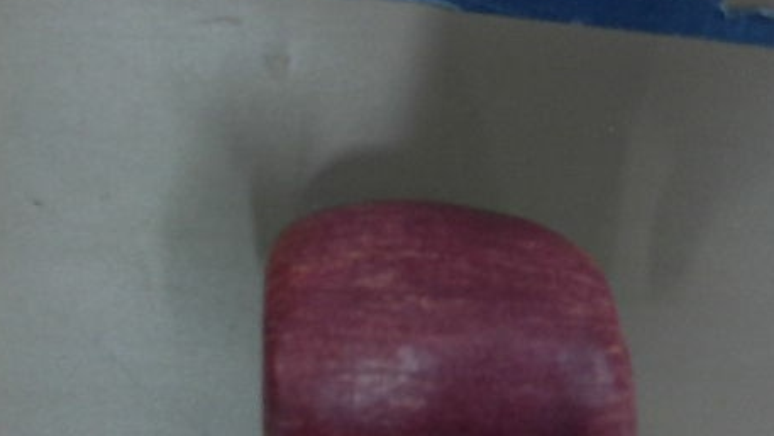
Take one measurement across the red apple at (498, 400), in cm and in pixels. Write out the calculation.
Physical size ≈ 6.2 cm
Opposite edges: (265, 400), (632, 400)
Size in the image = 632 - 265 = 367 px
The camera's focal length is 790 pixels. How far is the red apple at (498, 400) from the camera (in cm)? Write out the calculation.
Distance from the camera = focal length * physical size / size in the image = 790 * 6.2 / 367 = 13.3 cm
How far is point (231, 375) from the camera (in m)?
0.196
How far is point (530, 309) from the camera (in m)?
0.132
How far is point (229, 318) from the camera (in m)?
0.191
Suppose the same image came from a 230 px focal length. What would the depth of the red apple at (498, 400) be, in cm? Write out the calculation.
Distance from the camera = focal length * physical size / size in the image = 230 * 6.2 / 367 = 3.9 cm
